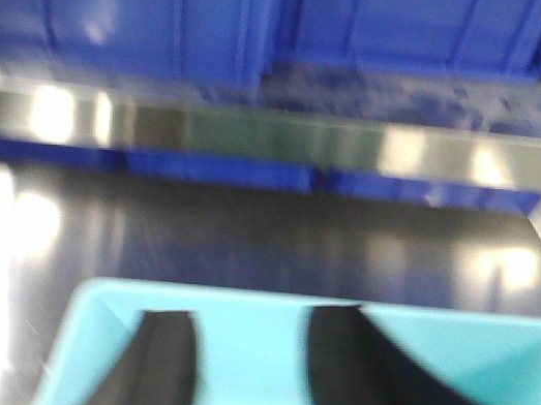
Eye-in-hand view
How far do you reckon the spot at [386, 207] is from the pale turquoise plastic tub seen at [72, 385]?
Approx. 15.0 inches.
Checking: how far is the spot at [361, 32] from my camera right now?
Approx. 22.1 inches.
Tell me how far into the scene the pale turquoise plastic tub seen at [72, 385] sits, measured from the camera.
Approx. 11.1 inches.
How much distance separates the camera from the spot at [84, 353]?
Approx. 11.7 inches.
